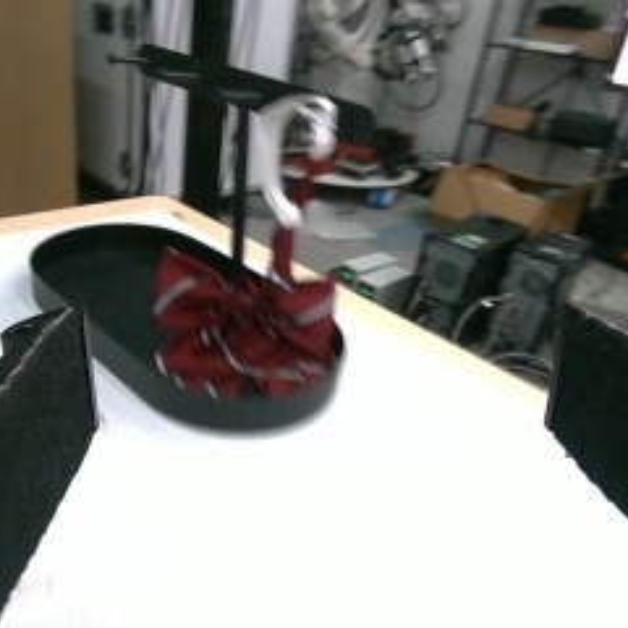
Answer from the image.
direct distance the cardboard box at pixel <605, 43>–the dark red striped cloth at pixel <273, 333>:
291.1 centimeters
